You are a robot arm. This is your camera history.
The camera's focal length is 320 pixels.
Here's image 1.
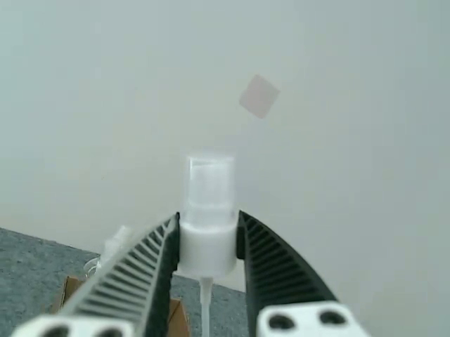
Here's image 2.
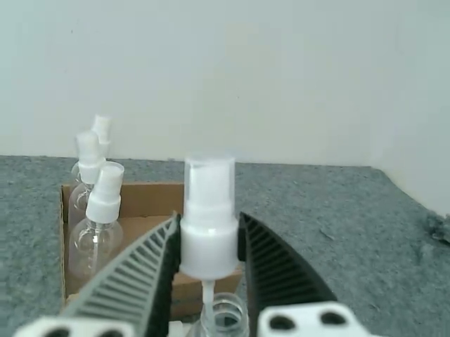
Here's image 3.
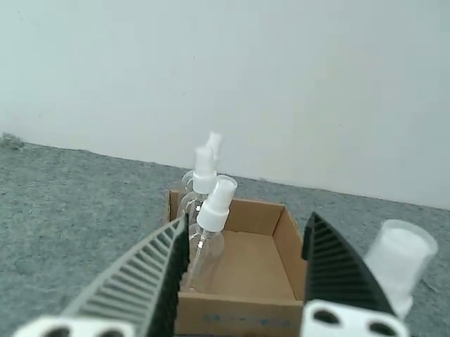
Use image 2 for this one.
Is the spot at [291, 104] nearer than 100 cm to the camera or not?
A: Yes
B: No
A
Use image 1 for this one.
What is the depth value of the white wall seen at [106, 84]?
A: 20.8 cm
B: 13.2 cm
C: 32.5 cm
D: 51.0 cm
D
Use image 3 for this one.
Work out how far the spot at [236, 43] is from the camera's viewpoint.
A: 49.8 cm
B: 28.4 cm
A
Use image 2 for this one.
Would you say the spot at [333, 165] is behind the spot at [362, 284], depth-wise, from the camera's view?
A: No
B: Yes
B
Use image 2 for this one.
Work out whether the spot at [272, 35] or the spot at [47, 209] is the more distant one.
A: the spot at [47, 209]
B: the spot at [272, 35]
B
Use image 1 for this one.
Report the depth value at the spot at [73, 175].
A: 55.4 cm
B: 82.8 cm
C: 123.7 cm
A
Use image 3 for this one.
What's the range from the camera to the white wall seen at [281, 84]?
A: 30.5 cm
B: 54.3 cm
B
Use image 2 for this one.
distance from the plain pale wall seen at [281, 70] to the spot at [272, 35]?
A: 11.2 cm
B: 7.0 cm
B
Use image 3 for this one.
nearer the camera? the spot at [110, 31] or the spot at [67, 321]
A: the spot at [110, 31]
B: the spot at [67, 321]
B
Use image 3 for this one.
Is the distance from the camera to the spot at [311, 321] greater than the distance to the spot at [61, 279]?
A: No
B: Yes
A
